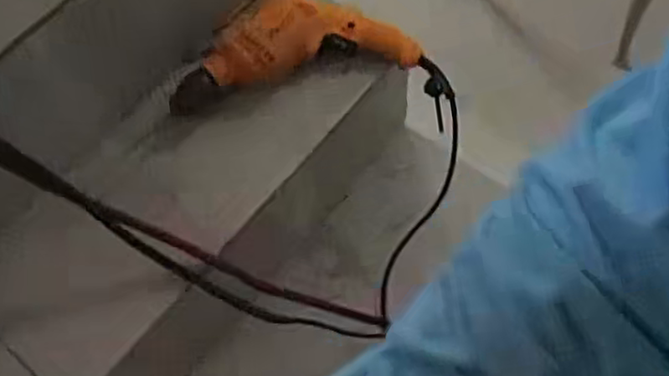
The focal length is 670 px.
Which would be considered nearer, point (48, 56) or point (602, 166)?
point (602, 166)

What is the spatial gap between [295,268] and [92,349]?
0.301 m

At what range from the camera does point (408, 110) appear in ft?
3.567

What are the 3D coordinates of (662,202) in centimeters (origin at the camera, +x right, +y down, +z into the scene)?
(12.5, 0.5, 25.3)

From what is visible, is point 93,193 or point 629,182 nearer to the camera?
point 629,182

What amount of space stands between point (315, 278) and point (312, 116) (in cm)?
23.7

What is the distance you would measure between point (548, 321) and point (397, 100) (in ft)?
2.779

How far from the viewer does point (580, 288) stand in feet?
0.844

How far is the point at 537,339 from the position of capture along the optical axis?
25.5 centimetres

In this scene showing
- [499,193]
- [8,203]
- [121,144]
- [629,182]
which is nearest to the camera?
[629,182]

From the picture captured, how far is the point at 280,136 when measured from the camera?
900 mm

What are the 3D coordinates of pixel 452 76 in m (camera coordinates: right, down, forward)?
(0.424, -0.400, 2.383)

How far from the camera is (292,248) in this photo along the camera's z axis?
3.185 ft

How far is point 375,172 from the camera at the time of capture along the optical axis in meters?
1.068

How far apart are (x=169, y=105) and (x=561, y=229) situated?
646 millimetres

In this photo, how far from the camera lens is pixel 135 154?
83.4 cm

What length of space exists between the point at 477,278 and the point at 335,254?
73.0 cm

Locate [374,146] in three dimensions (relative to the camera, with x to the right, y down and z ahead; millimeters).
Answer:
(65, -68, 1070)

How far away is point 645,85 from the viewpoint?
289 mm

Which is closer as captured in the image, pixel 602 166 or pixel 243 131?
pixel 602 166

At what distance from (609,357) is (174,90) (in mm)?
678

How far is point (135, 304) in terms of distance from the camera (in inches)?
31.36

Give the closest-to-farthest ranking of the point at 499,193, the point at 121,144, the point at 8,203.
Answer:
the point at 8,203 < the point at 121,144 < the point at 499,193
